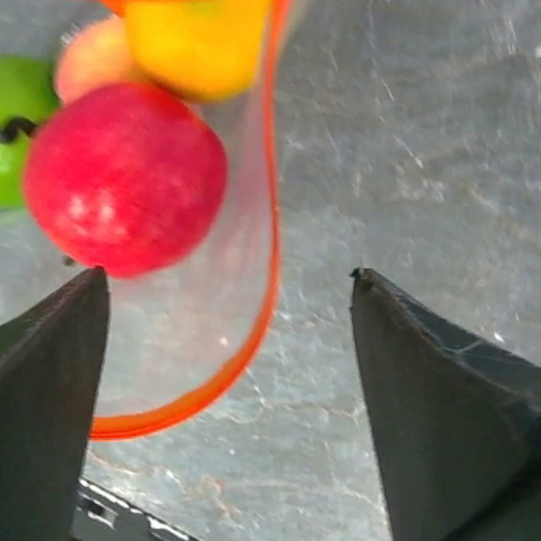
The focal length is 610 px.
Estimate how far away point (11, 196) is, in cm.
30.7
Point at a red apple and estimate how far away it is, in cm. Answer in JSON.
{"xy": [127, 171], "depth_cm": 20.7}
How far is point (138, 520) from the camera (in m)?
0.376
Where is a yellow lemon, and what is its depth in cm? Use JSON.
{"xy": [199, 44], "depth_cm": 22.1}
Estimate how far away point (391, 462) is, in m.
0.113
